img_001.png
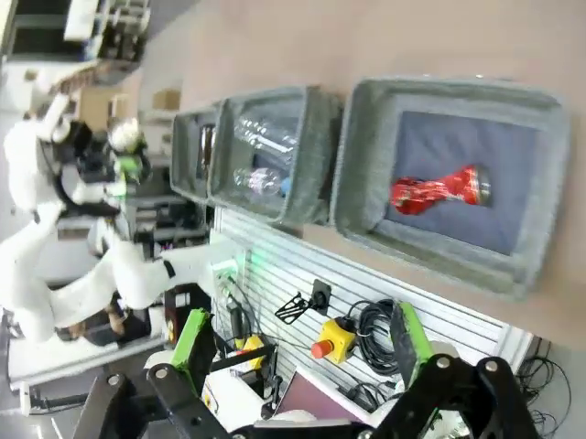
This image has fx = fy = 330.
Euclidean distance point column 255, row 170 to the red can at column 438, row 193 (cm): 43.8
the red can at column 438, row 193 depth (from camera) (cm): 37.9
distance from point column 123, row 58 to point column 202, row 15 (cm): 406.4
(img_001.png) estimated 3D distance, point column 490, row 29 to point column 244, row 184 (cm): 57.1
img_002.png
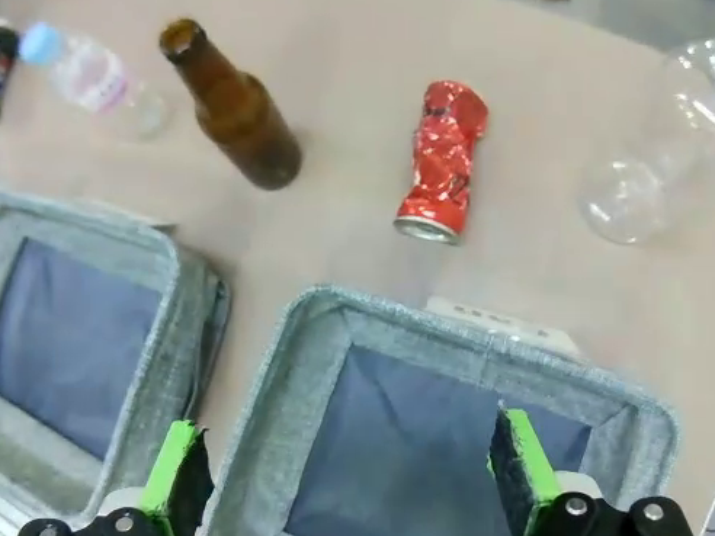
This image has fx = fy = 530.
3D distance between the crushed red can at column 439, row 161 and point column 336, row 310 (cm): 13.6
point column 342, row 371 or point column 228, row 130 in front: point column 228, row 130
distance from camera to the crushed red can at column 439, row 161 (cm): 38.8
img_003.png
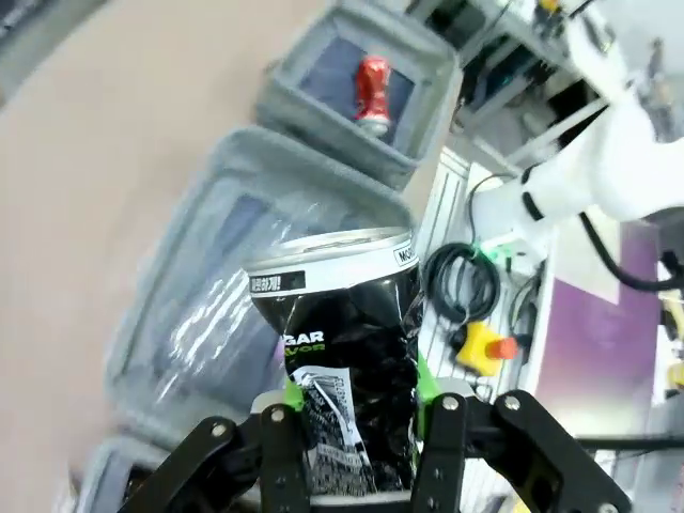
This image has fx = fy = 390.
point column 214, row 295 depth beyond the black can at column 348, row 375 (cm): 28.4
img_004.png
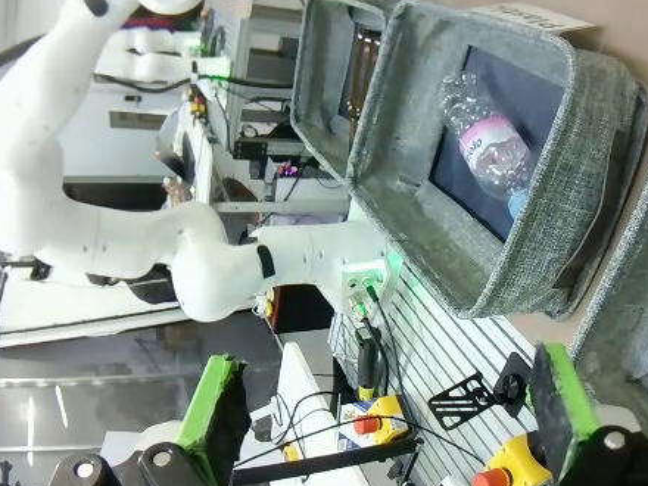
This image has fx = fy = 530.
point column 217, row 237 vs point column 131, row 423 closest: point column 217, row 237
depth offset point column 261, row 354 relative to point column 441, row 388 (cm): 290.8
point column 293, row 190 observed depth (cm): 252.4
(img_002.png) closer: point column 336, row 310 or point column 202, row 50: point column 202, row 50
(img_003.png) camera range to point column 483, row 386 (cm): 67.6
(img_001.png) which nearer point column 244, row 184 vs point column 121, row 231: point column 244, row 184
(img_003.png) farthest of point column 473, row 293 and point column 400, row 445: point column 473, row 293
